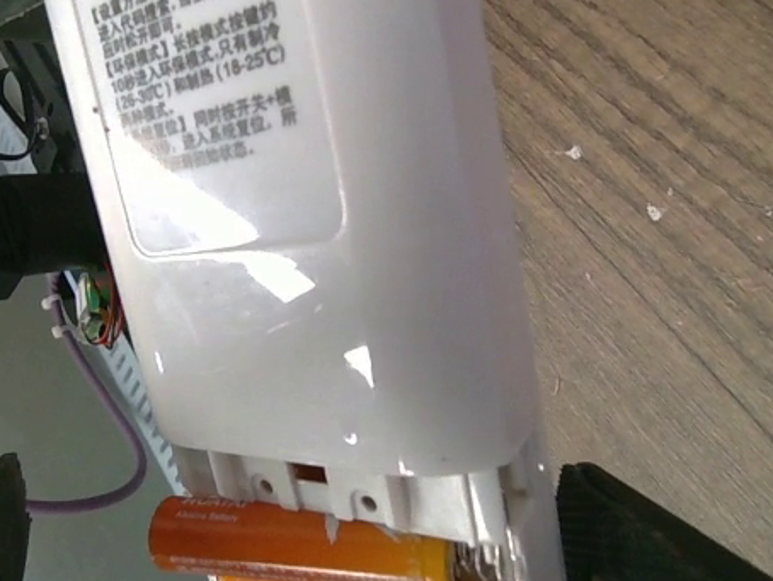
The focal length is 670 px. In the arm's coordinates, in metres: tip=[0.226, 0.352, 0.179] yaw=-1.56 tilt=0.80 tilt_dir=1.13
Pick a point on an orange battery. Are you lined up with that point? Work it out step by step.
Orange battery: pixel (208, 535)
Spot straight below the gripper: (312, 502)
Offset right in the picture ~ -0.007 m
Offset up in the picture ~ -0.003 m
Picture right, in the arm's axes = (cos(yaw), sin(yaw)) = (cos(-1.56), sin(-1.56)) = (0.011, -1.000)
Picture up, in the arm's axes = (-sin(yaw), cos(yaw)) = (1.000, 0.011)
Move = offset right * picture right + offset up * picture up = -0.007 * (0.011, -1.000) + (-0.003) * (1.000, 0.011) = (-0.003, 0.007) m
Target = tip + move = (0.226, 0.352) + (-0.003, 0.007) = (0.223, 0.359) m
Length of the move = sqrt((-0.003)**2 + 0.007**2) = 0.008 m
Lined up (within 0.02 m)? 0.008 < 0.02, so yes
